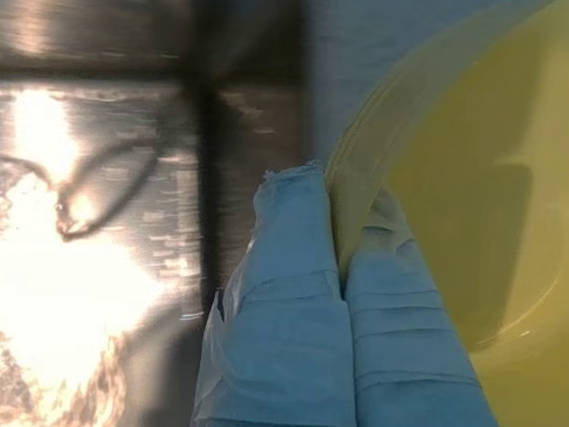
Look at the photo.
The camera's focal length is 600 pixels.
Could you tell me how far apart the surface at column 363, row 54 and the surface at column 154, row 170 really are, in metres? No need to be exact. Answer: About 0.23m apart.
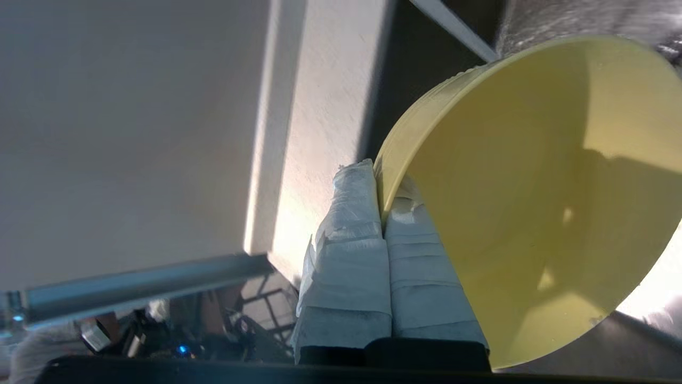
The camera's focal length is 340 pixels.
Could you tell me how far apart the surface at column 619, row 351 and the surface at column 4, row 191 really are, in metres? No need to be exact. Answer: About 0.71m apart.
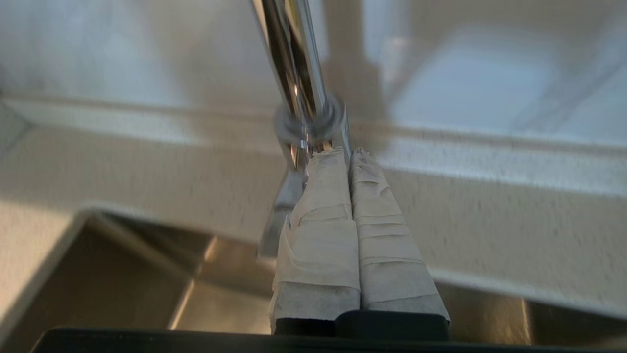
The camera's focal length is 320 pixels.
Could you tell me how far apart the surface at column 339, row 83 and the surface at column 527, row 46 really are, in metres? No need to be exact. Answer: About 0.12m apart.
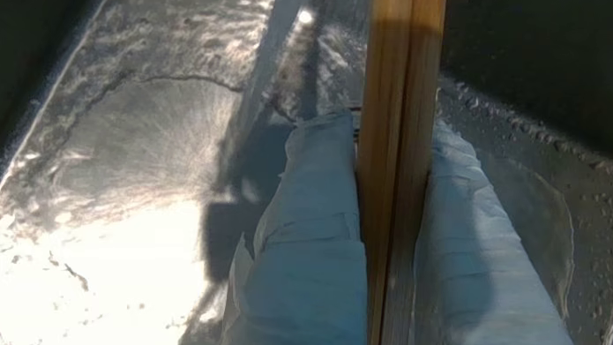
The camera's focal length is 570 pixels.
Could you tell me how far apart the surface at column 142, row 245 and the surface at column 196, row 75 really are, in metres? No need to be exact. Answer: About 0.13m apart.
